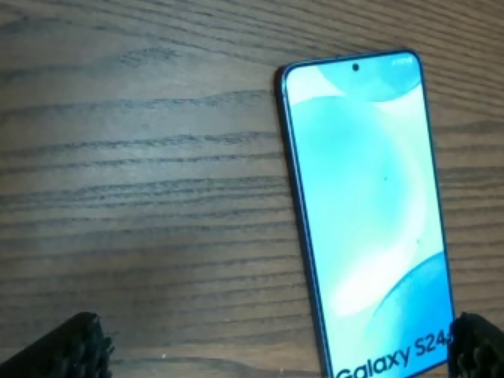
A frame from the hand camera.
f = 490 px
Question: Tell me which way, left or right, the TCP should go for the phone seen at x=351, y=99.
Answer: Right, I think.

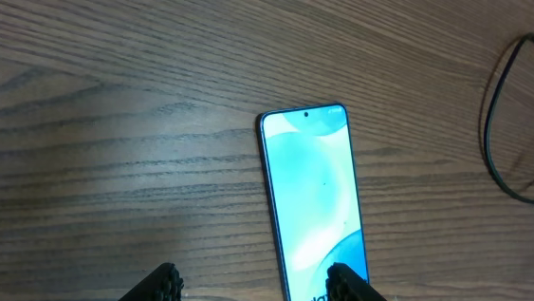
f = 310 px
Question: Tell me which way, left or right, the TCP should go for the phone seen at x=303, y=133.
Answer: Right, I think.

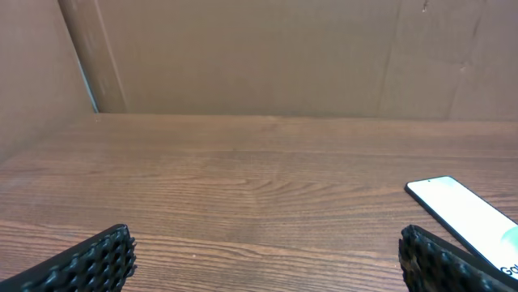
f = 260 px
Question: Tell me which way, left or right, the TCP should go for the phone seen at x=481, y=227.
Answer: Right, I think.

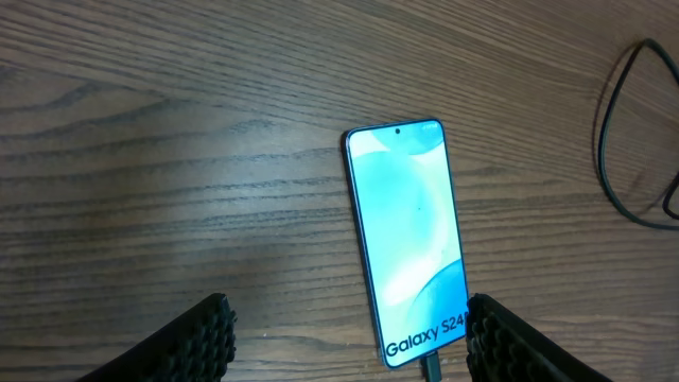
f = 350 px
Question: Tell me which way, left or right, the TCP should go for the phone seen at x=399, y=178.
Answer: Right, I think.

